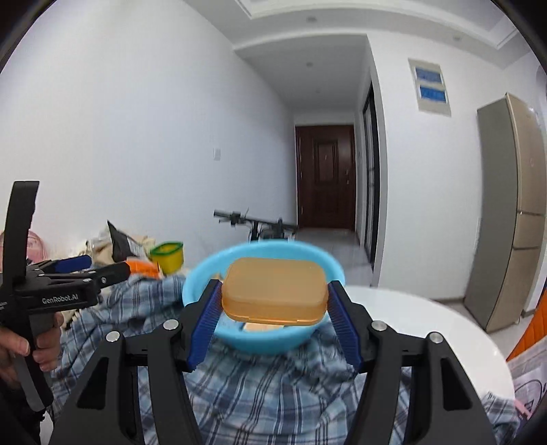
Operator: Which one is more in the foreground, the spot at pixel [356, 392] or the amber plastic box near [274, 298]?
1) the amber plastic box near [274, 298]
2) the spot at pixel [356, 392]
Robot: 1
Operator: From where this photo was taken, how far away is the spot at pixel [298, 113]?
1) 1919 mm
2) 15473 mm
3) 7716 mm
4) 3848 mm
Robot: 4
Operator: Taking 3000 mm as the threshold, is the spot at pixel [358, 61] beyond it from the camera?
1) No
2) Yes
Robot: 1
Operator: Now determine: the spot at pixel [424, 84] or the spot at pixel [361, 125], which is farther from the camera?
1) the spot at pixel [424, 84]
2) the spot at pixel [361, 125]
Robot: 2
Operator: the depth at the spot at pixel [180, 199]?
1) 2156 mm
2) 4012 mm
3) 1159 mm
4) 623 mm
Robot: 3
